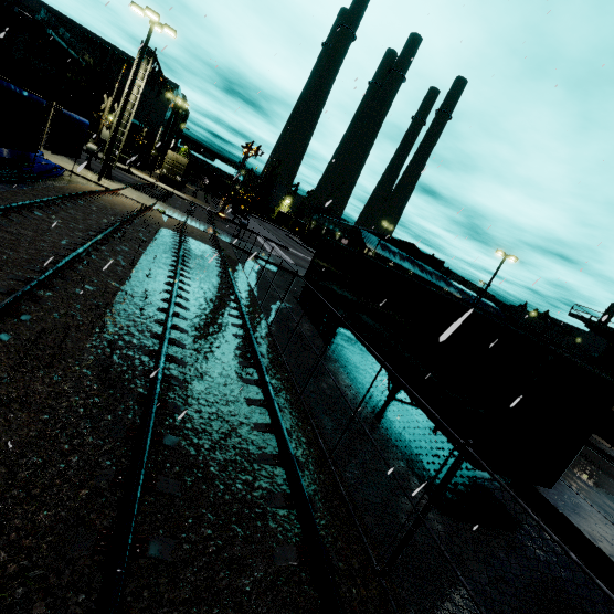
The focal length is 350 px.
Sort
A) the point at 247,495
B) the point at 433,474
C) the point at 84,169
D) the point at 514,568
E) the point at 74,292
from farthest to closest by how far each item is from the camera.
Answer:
1. the point at 84,169
2. the point at 433,474
3. the point at 74,292
4. the point at 514,568
5. the point at 247,495

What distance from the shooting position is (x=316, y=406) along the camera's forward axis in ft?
28.9

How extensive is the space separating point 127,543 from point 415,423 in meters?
9.47

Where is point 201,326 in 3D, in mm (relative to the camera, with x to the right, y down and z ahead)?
(-2629, 504, 9028)

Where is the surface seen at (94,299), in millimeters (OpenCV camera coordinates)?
(-4532, -136, 7833)

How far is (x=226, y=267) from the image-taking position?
646 inches

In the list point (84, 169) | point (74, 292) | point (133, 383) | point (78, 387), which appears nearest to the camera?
point (78, 387)

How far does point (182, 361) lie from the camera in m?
6.93

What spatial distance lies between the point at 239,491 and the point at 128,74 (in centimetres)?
8156

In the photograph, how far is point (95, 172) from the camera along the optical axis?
2630 centimetres

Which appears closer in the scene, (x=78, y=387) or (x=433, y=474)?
(x=78, y=387)

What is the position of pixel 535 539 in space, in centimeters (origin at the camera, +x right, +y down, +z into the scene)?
(522, 532, 761)

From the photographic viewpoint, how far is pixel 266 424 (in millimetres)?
6078

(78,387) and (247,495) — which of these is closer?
(247,495)

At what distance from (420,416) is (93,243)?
11.5 metres

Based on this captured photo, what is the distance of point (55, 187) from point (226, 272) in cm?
839

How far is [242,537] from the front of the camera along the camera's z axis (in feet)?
12.9

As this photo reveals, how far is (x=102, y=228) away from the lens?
13.1 meters

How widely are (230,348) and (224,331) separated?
0.96m

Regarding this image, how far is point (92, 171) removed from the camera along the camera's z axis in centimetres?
2602

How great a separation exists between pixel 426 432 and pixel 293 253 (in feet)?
128

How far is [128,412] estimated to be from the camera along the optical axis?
496 centimetres

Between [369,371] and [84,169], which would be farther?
[84,169]
